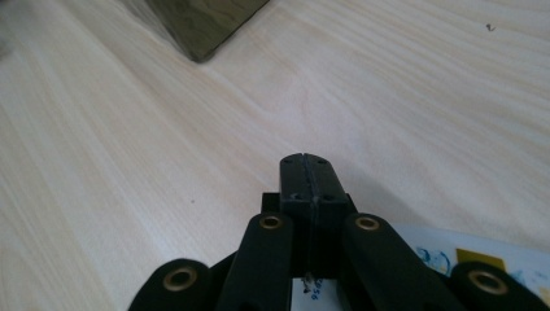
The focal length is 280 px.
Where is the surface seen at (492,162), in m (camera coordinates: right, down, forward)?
(0.096, 0.003, 0.124)

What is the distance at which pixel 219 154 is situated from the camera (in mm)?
156

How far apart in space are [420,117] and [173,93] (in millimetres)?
144

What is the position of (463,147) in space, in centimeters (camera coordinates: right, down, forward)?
(8.7, -0.4, 12.9)

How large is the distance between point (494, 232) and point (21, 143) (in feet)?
0.920

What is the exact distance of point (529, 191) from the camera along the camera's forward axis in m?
0.117

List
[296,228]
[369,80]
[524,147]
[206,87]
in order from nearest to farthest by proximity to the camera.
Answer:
[296,228] < [524,147] < [369,80] < [206,87]

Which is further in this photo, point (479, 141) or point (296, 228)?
point (479, 141)

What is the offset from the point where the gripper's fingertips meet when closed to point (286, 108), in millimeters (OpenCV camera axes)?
(-2, -33, 45)

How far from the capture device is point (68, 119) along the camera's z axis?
0.193 metres

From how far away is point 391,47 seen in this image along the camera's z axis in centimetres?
15.7

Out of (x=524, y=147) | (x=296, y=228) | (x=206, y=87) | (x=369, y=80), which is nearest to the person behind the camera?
(x=296, y=228)

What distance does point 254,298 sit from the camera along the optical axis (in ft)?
0.159

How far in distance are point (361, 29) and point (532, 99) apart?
0.299 feet

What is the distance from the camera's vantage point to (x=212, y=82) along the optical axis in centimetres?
17.6

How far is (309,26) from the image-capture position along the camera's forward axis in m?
0.175

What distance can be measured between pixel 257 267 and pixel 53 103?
0.222m

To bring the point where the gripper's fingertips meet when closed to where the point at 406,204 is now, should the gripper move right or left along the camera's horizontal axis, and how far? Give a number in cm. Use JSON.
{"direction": "right", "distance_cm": 5.0}

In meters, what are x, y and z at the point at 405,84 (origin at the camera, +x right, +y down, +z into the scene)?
(0.068, -0.037, 0.147)

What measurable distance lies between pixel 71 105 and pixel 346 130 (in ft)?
0.617

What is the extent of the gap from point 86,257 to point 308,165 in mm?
136

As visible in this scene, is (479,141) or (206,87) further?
(206,87)

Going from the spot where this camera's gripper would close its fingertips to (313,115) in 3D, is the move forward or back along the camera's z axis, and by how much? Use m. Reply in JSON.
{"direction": "forward", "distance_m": 0.039}

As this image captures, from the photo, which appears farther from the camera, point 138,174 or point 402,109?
point 138,174

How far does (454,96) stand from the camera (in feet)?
0.455

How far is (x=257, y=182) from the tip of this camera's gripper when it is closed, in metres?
0.038

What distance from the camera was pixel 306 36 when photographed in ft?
0.567
